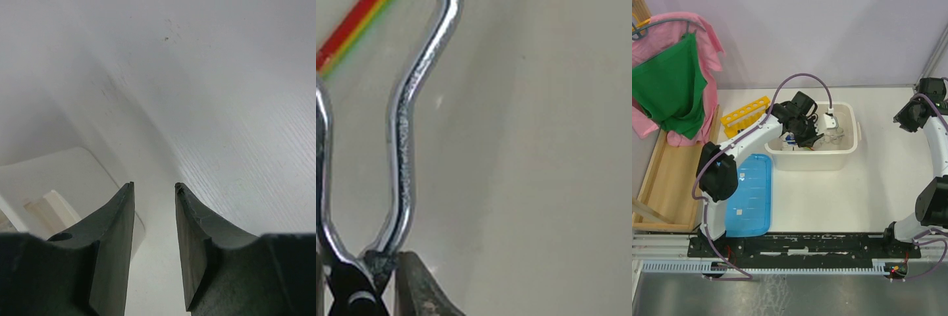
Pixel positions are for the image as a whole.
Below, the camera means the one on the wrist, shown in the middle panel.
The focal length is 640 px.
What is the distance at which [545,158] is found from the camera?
10.58 inches

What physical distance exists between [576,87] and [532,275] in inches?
3.16

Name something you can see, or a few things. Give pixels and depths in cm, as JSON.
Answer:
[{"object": "white tub", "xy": [622, 117], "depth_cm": 26.8}]

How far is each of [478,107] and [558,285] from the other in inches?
3.31

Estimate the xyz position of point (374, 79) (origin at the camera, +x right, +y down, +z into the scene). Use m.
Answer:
(-0.040, -0.031, 0.255)

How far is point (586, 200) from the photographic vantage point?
0.274m

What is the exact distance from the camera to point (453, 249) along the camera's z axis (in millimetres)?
273

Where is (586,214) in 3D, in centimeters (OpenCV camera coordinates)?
(4.5, 2.4, 27.5)

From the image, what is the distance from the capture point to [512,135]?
265mm

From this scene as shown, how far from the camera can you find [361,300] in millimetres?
121

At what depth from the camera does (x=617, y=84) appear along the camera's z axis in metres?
0.265

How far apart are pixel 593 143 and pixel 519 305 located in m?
0.075

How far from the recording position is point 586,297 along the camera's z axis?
0.929 ft

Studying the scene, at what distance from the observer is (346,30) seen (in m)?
0.249

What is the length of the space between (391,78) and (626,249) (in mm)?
121
